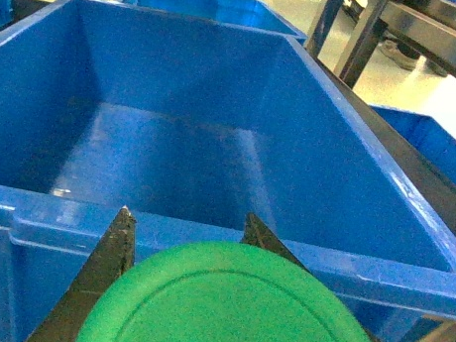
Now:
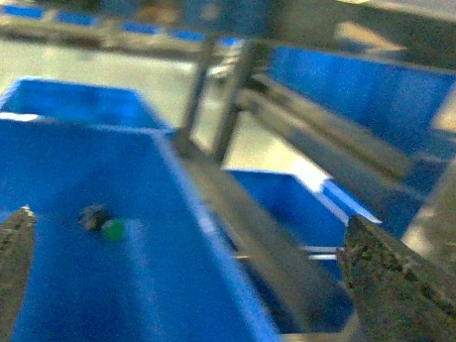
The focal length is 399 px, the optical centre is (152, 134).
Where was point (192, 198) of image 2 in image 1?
[336, 97]
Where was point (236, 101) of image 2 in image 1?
[382, 16]
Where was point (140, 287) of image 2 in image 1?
[254, 193]
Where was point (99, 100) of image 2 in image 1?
[218, 9]
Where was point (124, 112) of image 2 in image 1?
[245, 22]
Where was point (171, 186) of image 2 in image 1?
[307, 87]
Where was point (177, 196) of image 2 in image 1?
[315, 96]
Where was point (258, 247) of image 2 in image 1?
hidden
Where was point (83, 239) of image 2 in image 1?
[197, 140]
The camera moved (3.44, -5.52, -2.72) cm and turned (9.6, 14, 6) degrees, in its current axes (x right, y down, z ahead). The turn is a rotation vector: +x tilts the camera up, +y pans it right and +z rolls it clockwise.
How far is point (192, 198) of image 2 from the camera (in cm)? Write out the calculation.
Same point in image 1: (336, 97)
Lens distortion: small
Without the rotation = (336, 97) rotated by (-9.6, -14, -6) degrees = (226, 152)
Disparity in y = 152 - 198 = -46 px
Pixels from centre = 152 - 134 = 18 px
Depth = (focal length * move down - pixels from centre * move ahead) / disparity = (399 * (-5.52) - 18 * (-2.72)) / (-46) = (-2202.48 - (-48.96)) / (-46) = -2153.52 / (-46) = 46.8 cm
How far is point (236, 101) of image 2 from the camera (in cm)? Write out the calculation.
Same point in image 1: (382, 16)
Lens distortion: small
Without the rotation = (382, 16) rotated by (-9.6, -14, -6) degrees = (252, 78)
Disparity in y = 78 - 101 = -23 px
Pixels from centre = 78 - 134 = -56 px
Depth = (focal length * move down - pixels from centre * move ahead) / disparity = (399 * (-5.52) - (-56) * (-2.72)) / (-23) = (-2202.48 - 152.32) / (-23) = -2354.8 / (-23) = 102.4 cm
